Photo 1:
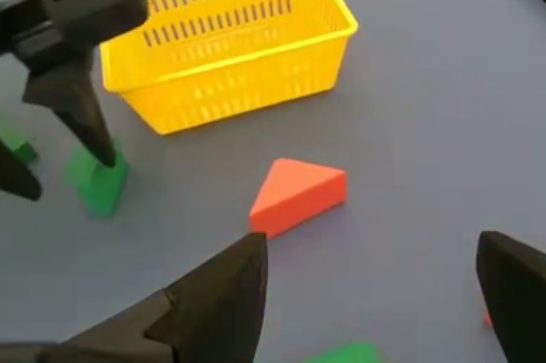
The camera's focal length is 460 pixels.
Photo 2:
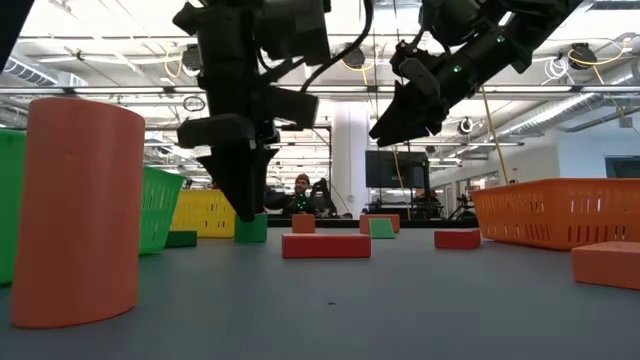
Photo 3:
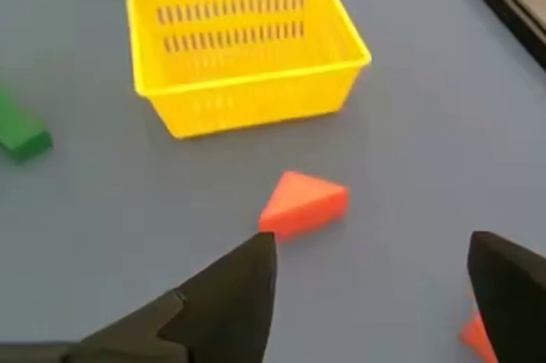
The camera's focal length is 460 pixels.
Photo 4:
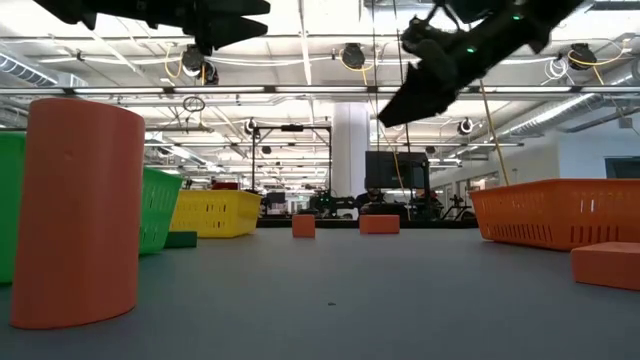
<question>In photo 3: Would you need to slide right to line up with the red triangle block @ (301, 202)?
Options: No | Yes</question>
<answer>No</answer>
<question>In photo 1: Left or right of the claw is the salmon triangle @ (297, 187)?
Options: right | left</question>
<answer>left</answer>
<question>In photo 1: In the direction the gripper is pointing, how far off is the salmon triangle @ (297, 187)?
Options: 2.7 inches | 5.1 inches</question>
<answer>5.1 inches</answer>
